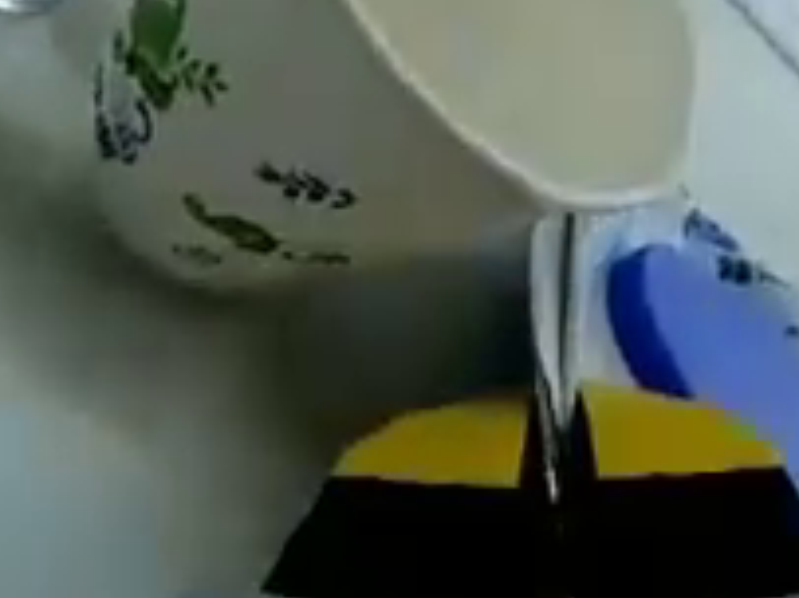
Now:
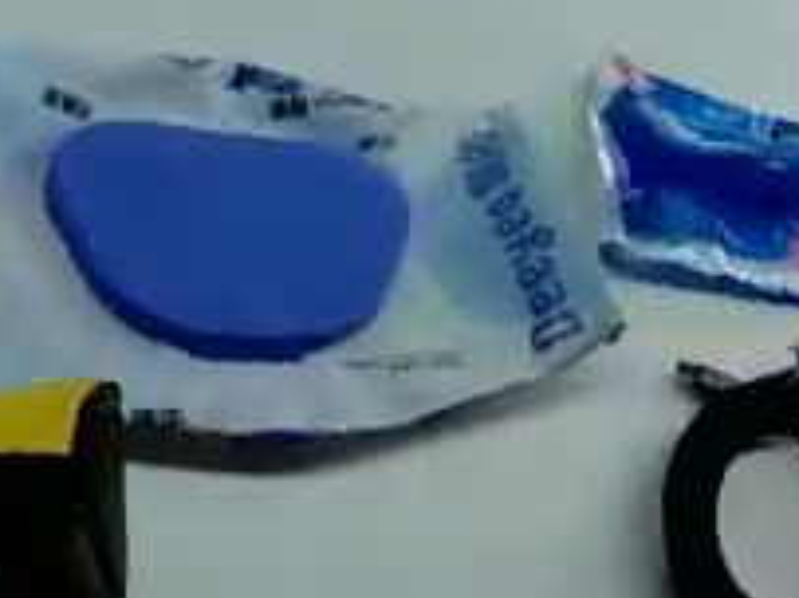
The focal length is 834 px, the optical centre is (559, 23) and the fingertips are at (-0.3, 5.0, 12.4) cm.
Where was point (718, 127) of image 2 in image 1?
out of view
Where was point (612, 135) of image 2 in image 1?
out of view
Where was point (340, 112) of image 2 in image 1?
[771, 289]
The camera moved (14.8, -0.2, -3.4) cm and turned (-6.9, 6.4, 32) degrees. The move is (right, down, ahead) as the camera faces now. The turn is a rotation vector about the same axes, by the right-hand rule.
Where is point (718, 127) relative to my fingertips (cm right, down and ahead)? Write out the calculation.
Match in image 1: out of view, so can't triangulate
Estimated depth: about 35.6 cm
Right of the camera = (x - centre x) * depth / focal length = (718 - 559) * 35.6 / 834 = 6.8 cm
Down from the camera = (y - centre y) * depth / focal length = (127 - 23) * 35.6 / 834 = 4.4 cm
Offset = (right, down, depth) - fingertips = (6.8, 4.4, 35.6) - (-0.3, 5.0, 12.4) = (7.1, -0.6, 23.2) cm
Would the fingertips close on that exact spot? no
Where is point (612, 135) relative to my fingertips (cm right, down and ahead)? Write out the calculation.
Match in image 1: out of view, so can't triangulate
Estimated depth: about 30.6 cm
Right of the camera = (x - centre x) * depth / focal length = (612 - 559) * 30.6 / 834 = 1.9 cm
Down from the camera = (y - centre y) * depth / focal length = (135 - 23) * 30.6 / 834 = 4.1 cm
Offset = (right, down, depth) - fingertips = (1.9, 4.1, 30.6) - (-0.3, 5.0, 12.4) = (2.2, -0.9, 18.2) cm
Would the fingertips close on that exact spot? no
